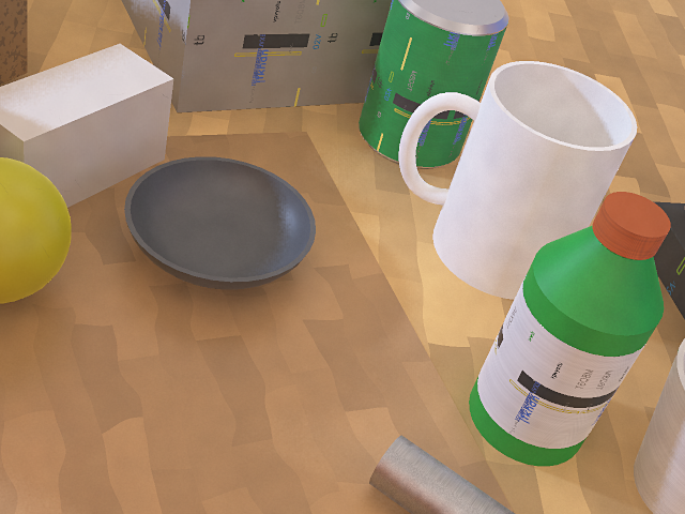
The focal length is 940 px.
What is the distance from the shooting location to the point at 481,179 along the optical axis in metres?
0.522

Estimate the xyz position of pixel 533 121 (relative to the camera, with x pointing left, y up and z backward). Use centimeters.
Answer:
(-11.6, 8.2, -57.0)

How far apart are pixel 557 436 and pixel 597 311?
80mm

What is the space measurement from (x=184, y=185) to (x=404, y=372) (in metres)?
0.168

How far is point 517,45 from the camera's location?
80.3 cm

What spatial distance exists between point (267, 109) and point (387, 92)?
91 millimetres

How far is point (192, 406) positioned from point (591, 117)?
286 millimetres

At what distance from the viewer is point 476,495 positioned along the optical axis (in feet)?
1.354

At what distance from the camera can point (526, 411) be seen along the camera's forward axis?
0.446 m

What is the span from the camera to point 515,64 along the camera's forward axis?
536mm

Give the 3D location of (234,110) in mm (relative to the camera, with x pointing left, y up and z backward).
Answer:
(72, 98, -637)

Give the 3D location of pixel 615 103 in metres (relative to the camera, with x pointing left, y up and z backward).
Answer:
(-0.156, 0.088, -0.534)

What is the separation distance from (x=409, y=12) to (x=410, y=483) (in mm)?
291

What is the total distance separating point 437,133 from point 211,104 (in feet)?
0.493

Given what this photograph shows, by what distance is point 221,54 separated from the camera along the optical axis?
0.602 metres

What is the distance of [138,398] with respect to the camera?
1.460 ft

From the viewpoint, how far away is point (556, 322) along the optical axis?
0.412 metres

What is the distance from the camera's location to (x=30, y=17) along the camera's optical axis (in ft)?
2.187
